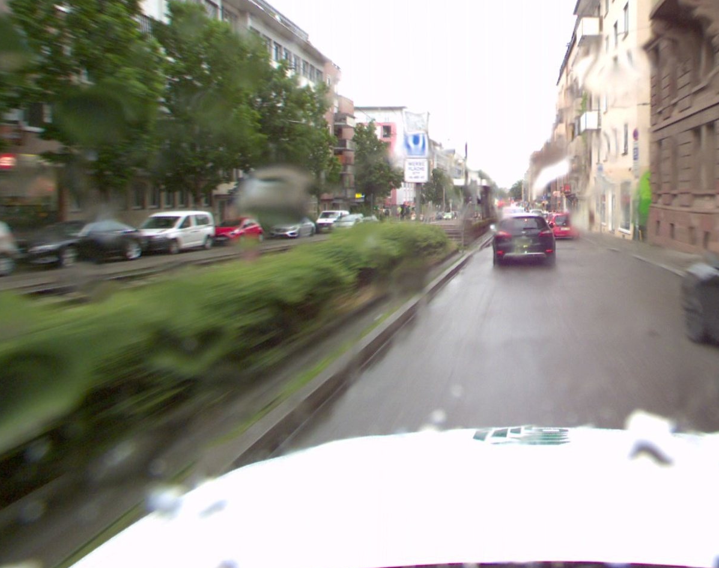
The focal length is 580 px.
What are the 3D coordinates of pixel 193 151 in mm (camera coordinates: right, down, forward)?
(-8225, -7031, 33321)

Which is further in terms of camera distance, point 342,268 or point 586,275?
point 586,275

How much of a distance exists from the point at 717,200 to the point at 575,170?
3424cm

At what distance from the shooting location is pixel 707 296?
17.7ft

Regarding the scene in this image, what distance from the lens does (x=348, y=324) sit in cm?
762

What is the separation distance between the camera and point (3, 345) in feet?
11.3

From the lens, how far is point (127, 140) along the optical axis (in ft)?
85.6

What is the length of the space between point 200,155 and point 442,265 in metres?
20.3

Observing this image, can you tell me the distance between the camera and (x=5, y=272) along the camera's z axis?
18794 mm

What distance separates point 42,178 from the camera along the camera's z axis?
3150 centimetres

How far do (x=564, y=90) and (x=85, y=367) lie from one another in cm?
6446

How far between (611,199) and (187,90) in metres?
23.9

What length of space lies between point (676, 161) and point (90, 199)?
28.2 metres

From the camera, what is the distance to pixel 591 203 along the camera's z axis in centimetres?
4200

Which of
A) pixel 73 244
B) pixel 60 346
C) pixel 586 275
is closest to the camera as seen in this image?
pixel 60 346

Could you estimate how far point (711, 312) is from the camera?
5.43 m

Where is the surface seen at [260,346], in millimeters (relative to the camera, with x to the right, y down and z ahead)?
(-815, 532, 5904)

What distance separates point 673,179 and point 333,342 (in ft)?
55.4

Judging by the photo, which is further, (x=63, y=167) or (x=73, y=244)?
(x=63, y=167)

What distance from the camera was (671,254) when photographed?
16.2 m

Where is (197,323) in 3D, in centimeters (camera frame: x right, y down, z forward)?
(-107, 25, 469)

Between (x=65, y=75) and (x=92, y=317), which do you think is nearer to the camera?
(x=92, y=317)

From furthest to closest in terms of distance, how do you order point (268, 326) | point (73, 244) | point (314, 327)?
point (73, 244), point (314, 327), point (268, 326)
